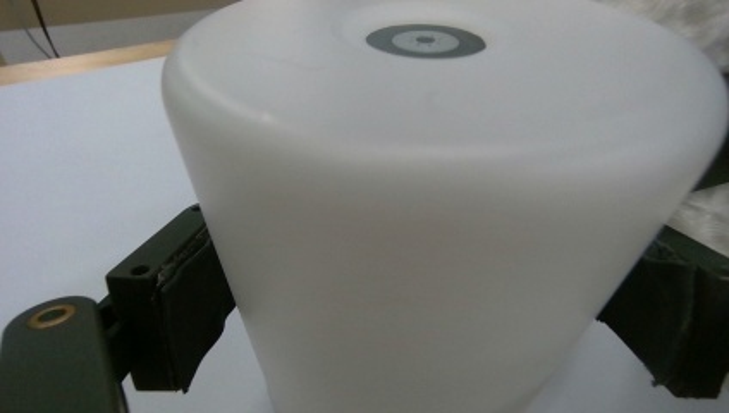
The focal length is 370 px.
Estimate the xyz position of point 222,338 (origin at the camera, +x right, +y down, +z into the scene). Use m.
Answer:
(-0.060, 0.056, 0.158)

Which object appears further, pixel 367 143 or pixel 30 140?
pixel 30 140

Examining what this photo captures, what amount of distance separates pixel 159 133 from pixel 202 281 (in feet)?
0.745

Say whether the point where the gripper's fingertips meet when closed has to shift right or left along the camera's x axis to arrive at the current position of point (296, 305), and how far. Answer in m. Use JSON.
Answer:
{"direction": "left", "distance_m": 0.020}

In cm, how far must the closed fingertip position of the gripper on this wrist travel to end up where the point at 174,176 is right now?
17.6

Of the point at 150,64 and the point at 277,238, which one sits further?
the point at 150,64

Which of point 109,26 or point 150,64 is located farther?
point 109,26

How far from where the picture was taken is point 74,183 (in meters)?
0.216

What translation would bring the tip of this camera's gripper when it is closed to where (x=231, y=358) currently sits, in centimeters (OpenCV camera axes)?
(-6.4, 6.0, 4.1)

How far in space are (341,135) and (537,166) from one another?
0.023m

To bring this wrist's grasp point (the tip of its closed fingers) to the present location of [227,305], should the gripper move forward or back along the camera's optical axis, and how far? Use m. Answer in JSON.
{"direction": "back", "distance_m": 0.026}

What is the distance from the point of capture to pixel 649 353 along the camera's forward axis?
75 mm

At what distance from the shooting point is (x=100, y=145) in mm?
244

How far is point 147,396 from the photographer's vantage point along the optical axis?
13.4 centimetres

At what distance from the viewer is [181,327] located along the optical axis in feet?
0.234

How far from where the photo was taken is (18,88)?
28.2 cm

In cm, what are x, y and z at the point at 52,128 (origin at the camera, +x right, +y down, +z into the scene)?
(-21.2, -5.3, 25.2)

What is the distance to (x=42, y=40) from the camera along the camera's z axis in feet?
3.925

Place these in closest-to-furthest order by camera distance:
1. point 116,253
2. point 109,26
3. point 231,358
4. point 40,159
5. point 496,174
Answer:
point 496,174
point 231,358
point 116,253
point 40,159
point 109,26

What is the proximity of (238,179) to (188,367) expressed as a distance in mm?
47

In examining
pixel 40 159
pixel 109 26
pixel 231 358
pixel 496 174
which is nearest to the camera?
pixel 496 174

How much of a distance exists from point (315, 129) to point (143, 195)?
0.209 meters

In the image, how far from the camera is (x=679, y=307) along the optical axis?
6.6 cm

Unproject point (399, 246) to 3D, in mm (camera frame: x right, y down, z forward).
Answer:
(4, 5, 46)

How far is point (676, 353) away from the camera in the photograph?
69 mm

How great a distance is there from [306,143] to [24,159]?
0.271 m
